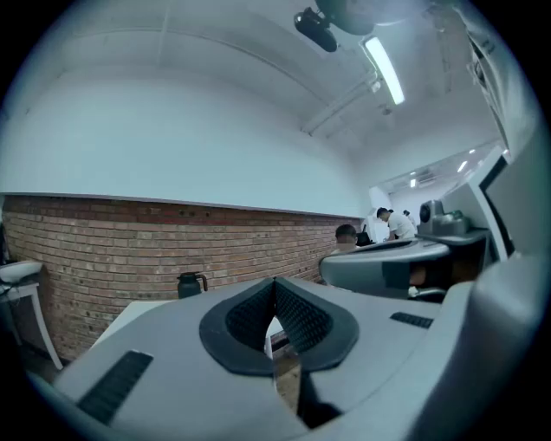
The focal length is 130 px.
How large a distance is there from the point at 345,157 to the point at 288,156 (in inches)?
76.47

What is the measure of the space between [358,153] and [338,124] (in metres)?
1.07

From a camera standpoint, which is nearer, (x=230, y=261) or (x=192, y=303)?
(x=192, y=303)

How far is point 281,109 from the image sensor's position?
5.230 feet

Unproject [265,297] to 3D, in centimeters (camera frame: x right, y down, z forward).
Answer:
(-0.8, 6.0, 9.4)

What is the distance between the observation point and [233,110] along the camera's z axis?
1.09 m

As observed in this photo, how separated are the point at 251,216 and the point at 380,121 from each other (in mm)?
3177

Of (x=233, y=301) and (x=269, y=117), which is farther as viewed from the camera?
(x=269, y=117)

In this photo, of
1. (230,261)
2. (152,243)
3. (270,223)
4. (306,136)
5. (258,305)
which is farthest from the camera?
(306,136)

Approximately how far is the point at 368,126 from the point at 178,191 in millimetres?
3382

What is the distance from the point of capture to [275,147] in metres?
1.32

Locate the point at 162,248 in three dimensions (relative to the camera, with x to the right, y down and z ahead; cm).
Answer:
(-76.9, 19.4, 71.7)

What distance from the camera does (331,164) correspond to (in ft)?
6.64

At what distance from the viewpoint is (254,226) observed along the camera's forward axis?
1.16 m

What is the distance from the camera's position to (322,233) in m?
1.71

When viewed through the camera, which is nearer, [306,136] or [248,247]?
[248,247]

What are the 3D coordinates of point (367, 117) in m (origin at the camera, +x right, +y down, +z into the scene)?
(1.792, -1.981, 1.801)

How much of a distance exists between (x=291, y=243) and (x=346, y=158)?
248.8 cm

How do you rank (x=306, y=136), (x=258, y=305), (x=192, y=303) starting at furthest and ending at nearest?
(x=306, y=136) → (x=258, y=305) → (x=192, y=303)

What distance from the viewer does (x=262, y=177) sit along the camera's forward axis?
1147 millimetres

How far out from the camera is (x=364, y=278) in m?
0.08

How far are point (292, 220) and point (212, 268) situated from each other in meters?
0.92

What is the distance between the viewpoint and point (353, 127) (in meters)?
2.08
